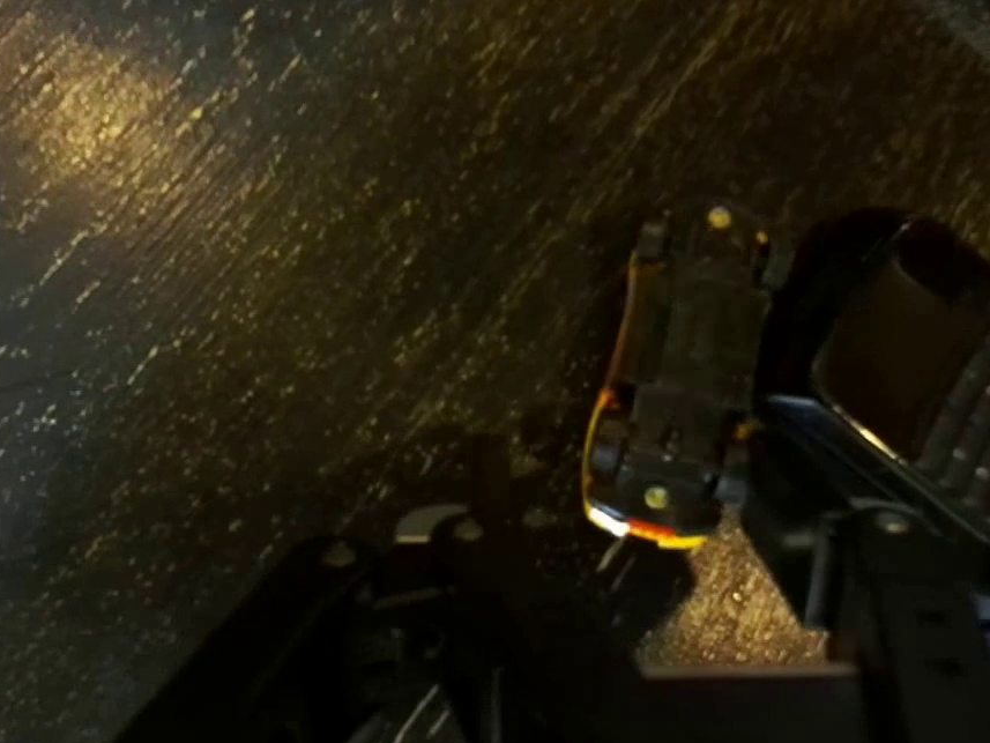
Using depth, how far is the small toy car near (687, 369) from the dark table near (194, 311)?
(A) 0.099 m
(B) 0.366 m
(C) 0.153 m
(D) 0.237 m
A
Width across the small toy car, please.
(A) 0.028 m
(B) 0.014 m
A
From where this photo was taken, how far away is the dark table?
(A) 0.169 m
(B) 0.087 m
A
what length is the small toy car
(A) 0.047 m
(B) 0.071 m
B
